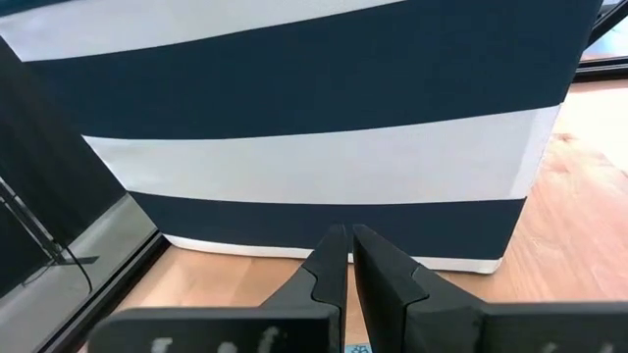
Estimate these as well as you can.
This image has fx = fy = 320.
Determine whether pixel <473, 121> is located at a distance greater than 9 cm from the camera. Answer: yes
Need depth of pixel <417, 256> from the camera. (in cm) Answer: 25.8
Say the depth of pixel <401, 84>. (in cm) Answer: 16.3
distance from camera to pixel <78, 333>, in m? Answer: 0.276
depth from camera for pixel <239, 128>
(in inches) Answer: 8.1
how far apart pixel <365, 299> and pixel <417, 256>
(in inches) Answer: 7.2
